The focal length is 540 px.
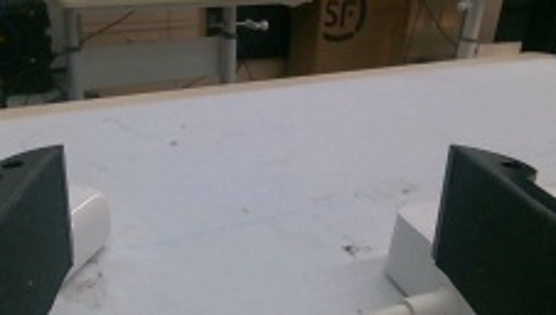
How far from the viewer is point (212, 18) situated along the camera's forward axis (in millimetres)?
2179

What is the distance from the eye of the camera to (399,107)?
46.4cm

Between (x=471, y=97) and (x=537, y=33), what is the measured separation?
4.909 feet

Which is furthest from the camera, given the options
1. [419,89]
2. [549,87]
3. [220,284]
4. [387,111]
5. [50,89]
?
[50,89]

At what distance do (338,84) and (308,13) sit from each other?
233.4cm

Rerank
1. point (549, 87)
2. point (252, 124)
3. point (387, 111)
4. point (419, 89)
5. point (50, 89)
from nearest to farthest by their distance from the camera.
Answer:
point (252, 124), point (387, 111), point (419, 89), point (549, 87), point (50, 89)

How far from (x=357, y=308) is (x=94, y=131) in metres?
0.239

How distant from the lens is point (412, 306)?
18.8 centimetres

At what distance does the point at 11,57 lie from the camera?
256.6cm

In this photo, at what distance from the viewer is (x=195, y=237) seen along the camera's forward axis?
250mm

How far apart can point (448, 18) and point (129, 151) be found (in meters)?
2.915

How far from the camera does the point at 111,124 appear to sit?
382 mm

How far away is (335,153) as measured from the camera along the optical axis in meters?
0.359

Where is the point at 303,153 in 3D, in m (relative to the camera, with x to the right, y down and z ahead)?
(0.016, -0.002, 0.356)

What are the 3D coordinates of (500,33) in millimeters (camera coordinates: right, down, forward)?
(987, -556, 2567)

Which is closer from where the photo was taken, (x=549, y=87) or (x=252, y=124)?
(x=252, y=124)

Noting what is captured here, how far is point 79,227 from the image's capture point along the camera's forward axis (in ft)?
0.704

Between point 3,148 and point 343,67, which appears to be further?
point 343,67

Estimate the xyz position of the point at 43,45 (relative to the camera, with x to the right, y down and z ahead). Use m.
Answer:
(-1.200, -0.574, 2.610)

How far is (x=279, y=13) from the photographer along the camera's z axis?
9.483 feet

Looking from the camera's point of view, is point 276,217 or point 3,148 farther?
point 3,148

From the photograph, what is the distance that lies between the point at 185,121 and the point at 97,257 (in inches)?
7.29
